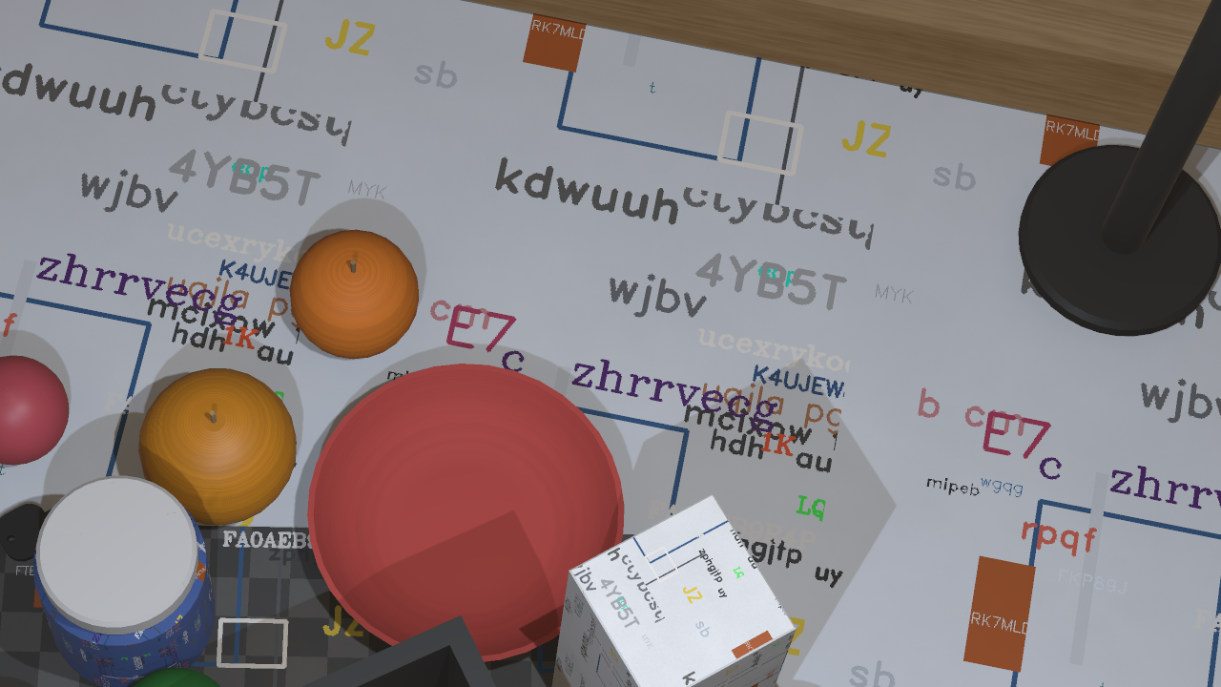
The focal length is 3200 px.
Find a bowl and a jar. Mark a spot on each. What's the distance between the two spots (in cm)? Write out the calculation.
Bowl: at (462, 506), depth ~ 158.1 cm
Jar: at (124, 580), depth ~ 145.6 cm
Difference in the image plane ~ 15.0 cm
Depth difference = 158.1 - 145.6 = 12.5 cm
Straight-line distance = sqrt(difference in the image plane**2 + depth difference**2) = sqrt(15.0**2 + 12.5**2) = 19.5 cm
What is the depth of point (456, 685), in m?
1.413
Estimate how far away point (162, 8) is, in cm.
168.1
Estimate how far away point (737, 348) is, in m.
1.627
